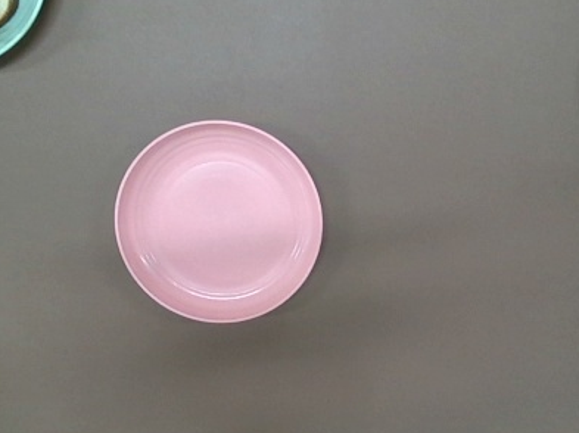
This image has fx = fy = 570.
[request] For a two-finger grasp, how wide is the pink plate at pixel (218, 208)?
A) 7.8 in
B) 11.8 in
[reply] A
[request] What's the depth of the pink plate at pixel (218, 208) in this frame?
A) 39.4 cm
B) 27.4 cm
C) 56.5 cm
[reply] C
